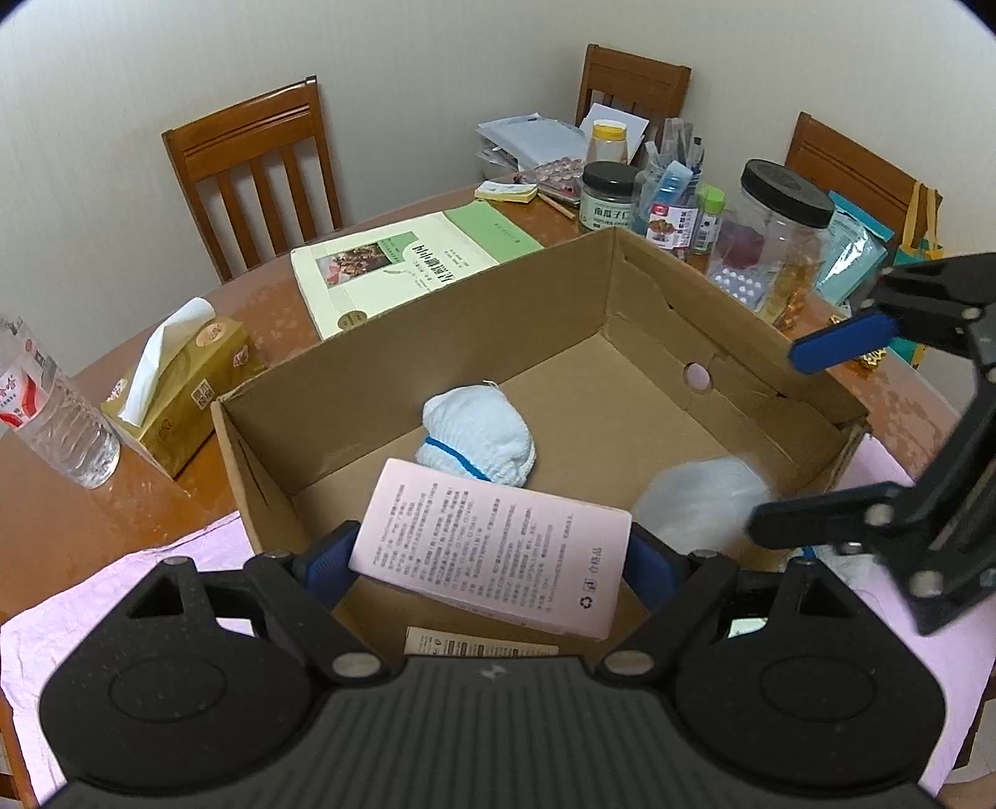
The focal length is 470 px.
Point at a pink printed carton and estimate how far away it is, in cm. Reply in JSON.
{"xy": [492, 548], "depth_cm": 11.4}
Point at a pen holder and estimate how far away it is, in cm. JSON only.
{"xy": [671, 181], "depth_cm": 35.6}
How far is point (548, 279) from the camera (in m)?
0.281
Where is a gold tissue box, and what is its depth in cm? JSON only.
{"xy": [186, 386], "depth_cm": 28.2}
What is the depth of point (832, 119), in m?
0.586
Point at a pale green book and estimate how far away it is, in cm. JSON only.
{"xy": [404, 267], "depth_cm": 39.7}
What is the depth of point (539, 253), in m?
0.261
